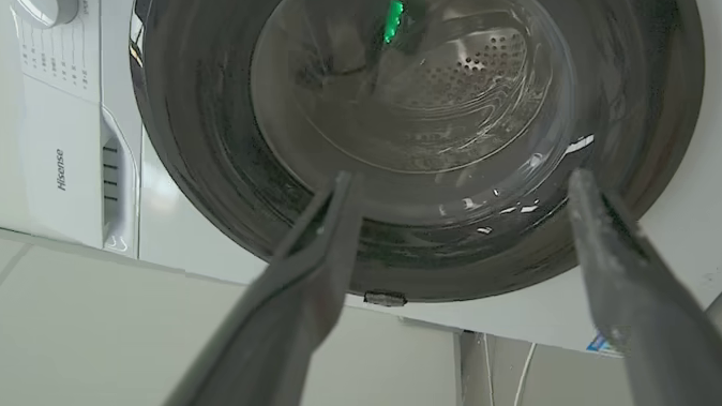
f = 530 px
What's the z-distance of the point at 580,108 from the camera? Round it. roughly 0.44 metres
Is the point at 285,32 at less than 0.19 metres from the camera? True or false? false
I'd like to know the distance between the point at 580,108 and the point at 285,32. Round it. roughly 0.26 metres
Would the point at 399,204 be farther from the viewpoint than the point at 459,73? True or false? true
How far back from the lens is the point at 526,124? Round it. roughly 0.49 metres
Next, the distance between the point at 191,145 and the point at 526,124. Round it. roughly 0.31 metres
